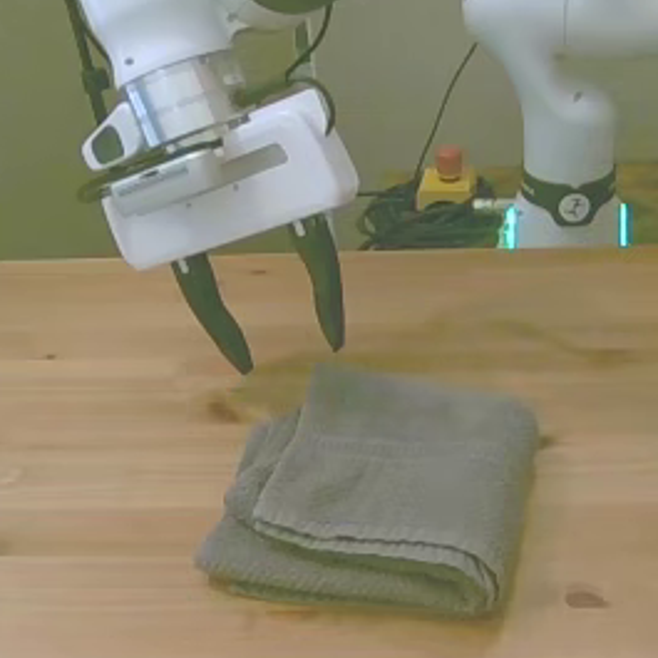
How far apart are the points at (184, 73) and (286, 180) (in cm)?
9.6
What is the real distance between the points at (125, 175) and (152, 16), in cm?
12.0
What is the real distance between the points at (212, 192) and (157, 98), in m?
0.076
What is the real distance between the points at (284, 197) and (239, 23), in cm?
13.2
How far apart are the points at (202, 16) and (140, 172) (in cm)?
12.0
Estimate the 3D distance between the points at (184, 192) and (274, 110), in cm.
10.0
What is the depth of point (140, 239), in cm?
73.5
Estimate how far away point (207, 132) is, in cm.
67.6
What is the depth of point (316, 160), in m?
0.656
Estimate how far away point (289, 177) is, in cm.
66.8
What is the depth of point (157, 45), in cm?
65.0
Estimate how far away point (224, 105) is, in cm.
66.9
